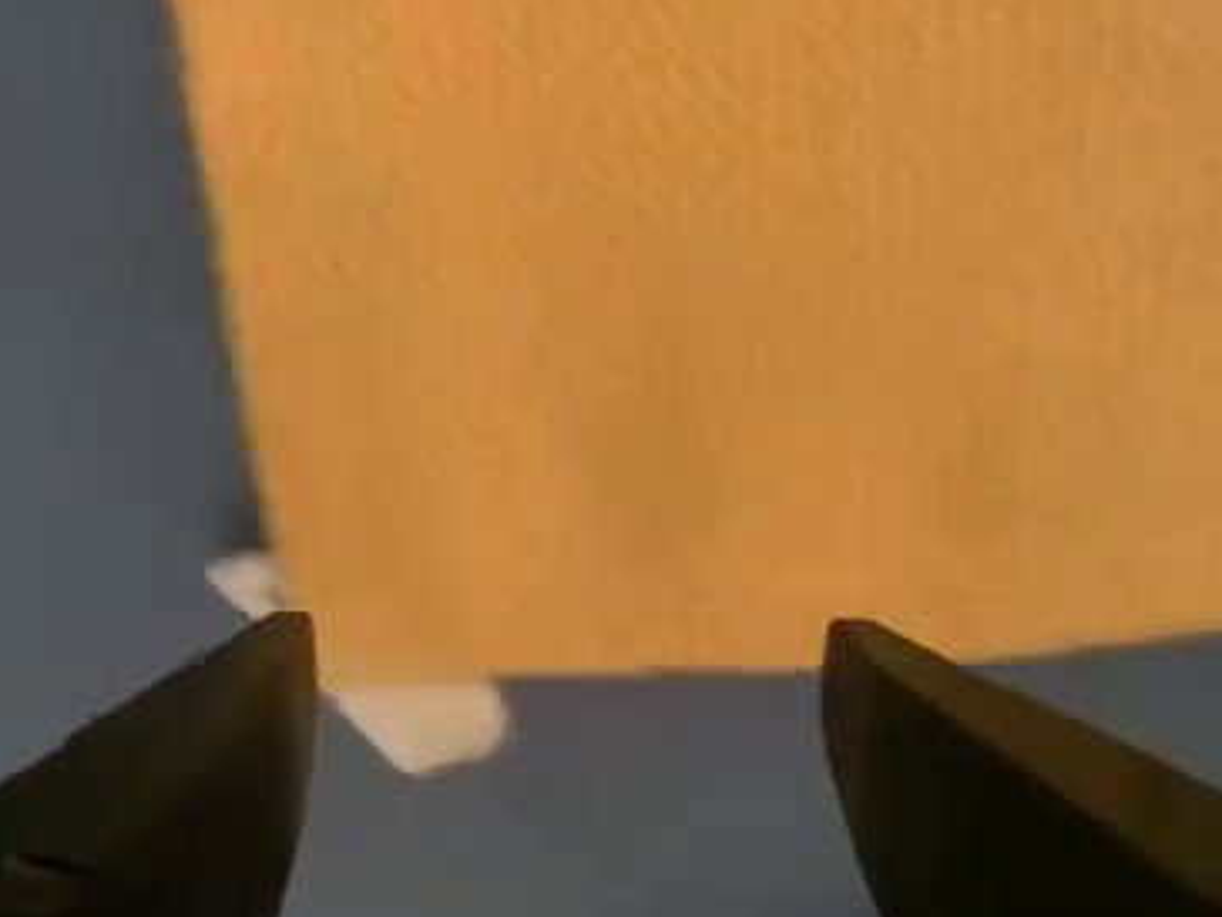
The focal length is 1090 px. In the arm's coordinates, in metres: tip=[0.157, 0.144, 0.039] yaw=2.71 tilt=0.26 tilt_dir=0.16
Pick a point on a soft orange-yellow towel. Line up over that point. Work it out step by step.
Soft orange-yellow towel: pixel (887, 230)
Where the gripper would land: (626, 439)
Offset right in the picture ≈ 0.029 m
Offset up in the picture ≈ 0.031 m
Picture right, in the arm's axes = (cos(yaw), sin(yaw)) = (cos(2.71), sin(2.71)) = (-0.908, 0.418)
Picture up, in the arm's axes = (-sin(yaw), cos(yaw)) = (-0.418, -0.908)
Move = offset right × picture right + offset up × picture up = 0.029 × (-0.908, 0.418) + 0.031 × (-0.418, -0.908) = (-0.039, -0.016) m
Goal = tip + move = (0.157, 0.144) + (-0.039, -0.016) = (0.118, 0.128) m
Distance to move = √((-0.039)² + (-0.016)²) = 0.042 m
Lined up to begin with (within 0.02 m)? 0.042 ≥ 0.02, so no
